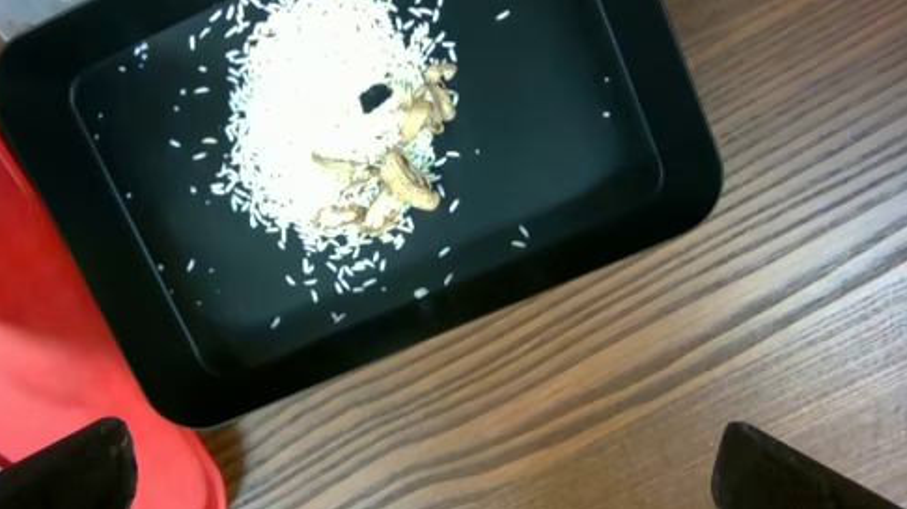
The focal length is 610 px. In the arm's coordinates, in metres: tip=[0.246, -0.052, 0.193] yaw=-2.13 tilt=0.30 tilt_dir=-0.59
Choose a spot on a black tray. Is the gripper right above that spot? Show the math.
Black tray: pixel (579, 6)
Going straight down, the gripper lands at: (422, 246)
Gap right in the picture ≈ 0.071 m
Gap up in the picture ≈ 0.112 m
Picture right, in the arm's axes = (cos(yaw), sin(yaw)) = (cos(-2.13), sin(-2.13)) = (-0.531, -0.848)
Picture up, in the arm's axes = (-sin(yaw), cos(yaw)) = (0.848, -0.531)
Move = gap right * picture right + gap up * picture up = 0.071 * (-0.531, -0.848) + 0.112 * (0.848, -0.531) = (0.057, -0.120) m
Target = tip + move = (0.246, -0.052) + (0.057, -0.120) = (0.303, -0.172) m
Distance to move = sqrt(0.057^2 + (-0.120)^2) = 0.133 m
Lined up (within 0.02 m)? 0.133 >= 0.02, so no
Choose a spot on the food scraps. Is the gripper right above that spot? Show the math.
Food scraps: pixel (327, 118)
Going straight down, the gripper lands at: (422, 246)
Gap right in the picture ≈ -0.044 m
Gap up in the picture ≈ 0.061 m
Picture right, in the arm's axes = (cos(yaw), sin(yaw)) = (cos(-2.13), sin(-2.13)) = (-0.531, -0.848)
Picture up, in the arm's axes = (-sin(yaw), cos(yaw)) = (0.848, -0.531)
Move = gap right * picture right + gap up * picture up = -0.044 * (-0.531, -0.848) + 0.061 * (0.848, -0.531) = (0.075, 0.005) m
Target = tip + move = (0.246, -0.052) + (0.075, 0.005) = (0.321, -0.047) m
Distance to move = sqrt(0.075^2 + 0.005^2) = 0.075 m
Lined up (within 0.02 m)? 0.075 >= 0.02, so no
